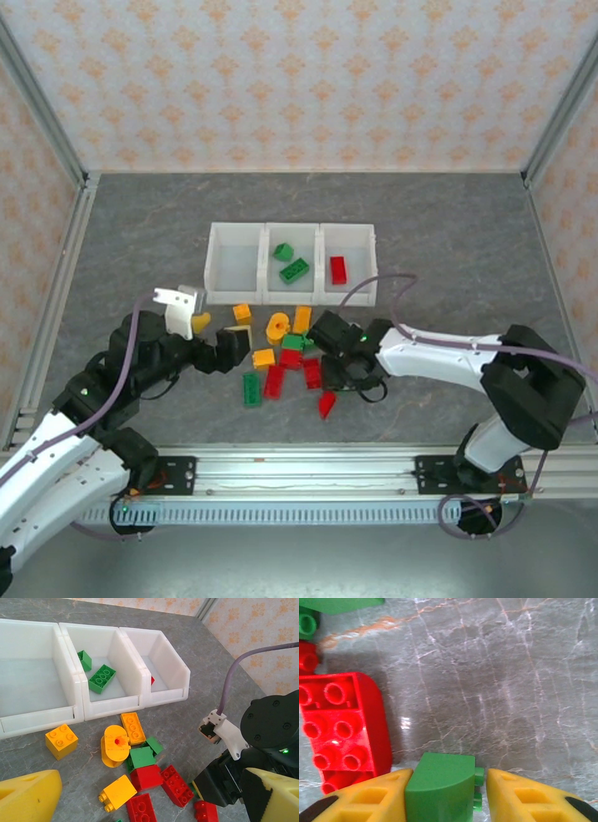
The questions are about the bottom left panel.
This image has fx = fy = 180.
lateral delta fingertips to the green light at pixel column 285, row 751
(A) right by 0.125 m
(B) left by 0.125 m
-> A
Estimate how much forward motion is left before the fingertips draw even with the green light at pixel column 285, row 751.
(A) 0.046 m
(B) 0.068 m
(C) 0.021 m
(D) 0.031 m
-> B
